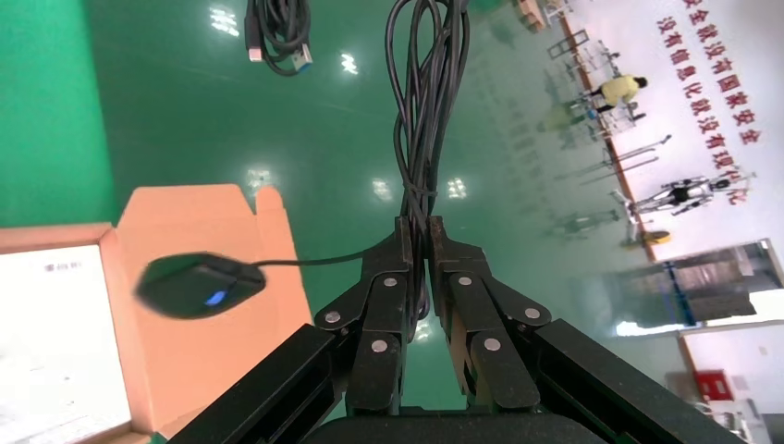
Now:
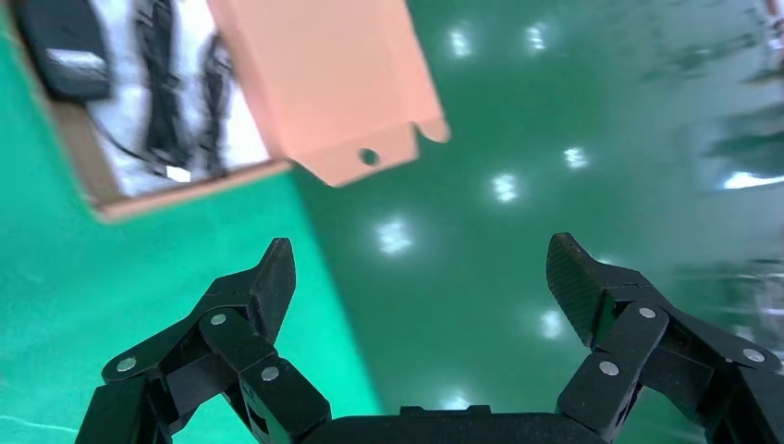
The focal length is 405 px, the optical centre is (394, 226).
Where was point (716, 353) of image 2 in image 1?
on the gripper
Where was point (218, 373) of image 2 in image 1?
on the gripper
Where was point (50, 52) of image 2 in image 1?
out of view
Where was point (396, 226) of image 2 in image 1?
out of view
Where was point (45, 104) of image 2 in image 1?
out of view
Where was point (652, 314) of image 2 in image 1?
on the gripper
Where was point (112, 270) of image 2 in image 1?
out of view
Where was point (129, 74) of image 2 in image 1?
out of view
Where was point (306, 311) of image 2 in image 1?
out of view
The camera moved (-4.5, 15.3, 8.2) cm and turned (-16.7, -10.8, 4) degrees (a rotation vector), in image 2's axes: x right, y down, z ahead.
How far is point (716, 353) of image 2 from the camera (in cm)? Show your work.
Same point in image 1: it moves with the camera, so can't triangulate
Estimated depth ~ 8.8 cm
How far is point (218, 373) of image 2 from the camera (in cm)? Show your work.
Same point in image 1: it moves with the camera, so can't triangulate
Estimated depth ~ 10.1 cm
